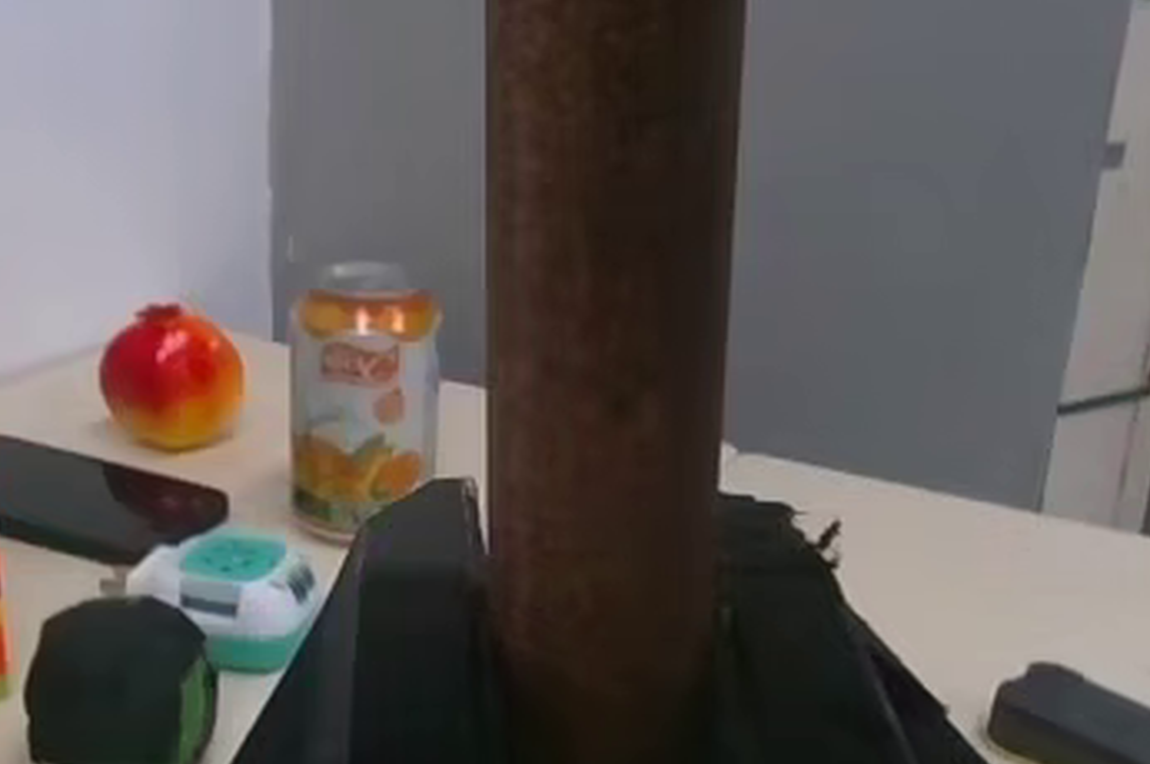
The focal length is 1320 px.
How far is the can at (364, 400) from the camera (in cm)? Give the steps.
Physical size ≈ 6.2 cm
Opposite edges: (290, 400), (437, 400)
Size in the image = 437 - 290 = 147 px
Depth = focal length * physical size / size in the image = 1320 * 6.2 / 147 = 55.7 cm
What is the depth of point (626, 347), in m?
0.07
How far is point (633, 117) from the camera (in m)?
0.06
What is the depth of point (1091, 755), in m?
0.42
